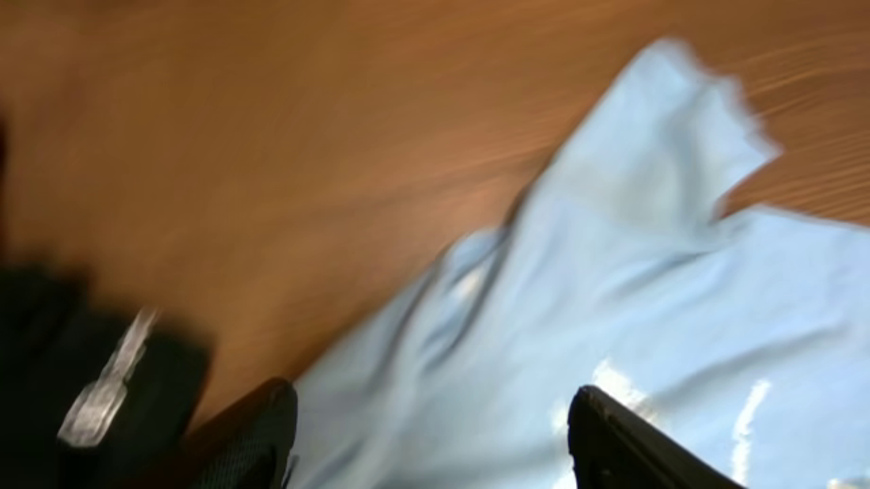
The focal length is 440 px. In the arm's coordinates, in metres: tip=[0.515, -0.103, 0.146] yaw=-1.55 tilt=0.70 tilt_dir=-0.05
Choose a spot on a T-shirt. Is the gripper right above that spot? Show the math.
T-shirt: pixel (693, 310)
Going straight down, the gripper lands at: (417, 373)
Gap right in the picture ≈ 0.161 m
Gap up in the picture ≈ 0.036 m
Picture right, in the arm's axes = (cos(yaw), sin(yaw)) = (cos(-1.55), sin(-1.55)) = (0.021, -1.000)
Picture up, in the arm's axes = (-sin(yaw), cos(yaw)) = (1.000, 0.021)
Move = gap right * picture right + gap up * picture up = 0.161 * (0.021, -1.000) + 0.036 * (1.000, 0.021) = (0.039, -0.160) m
Target = tip + move = (0.515, -0.103) + (0.039, -0.160) = (0.554, -0.263) m
Distance to move = sqrt(0.039^2 + (-0.160)^2) = 0.165 m
Lined up (within 0.02 m)? 0.165 >= 0.02, so no
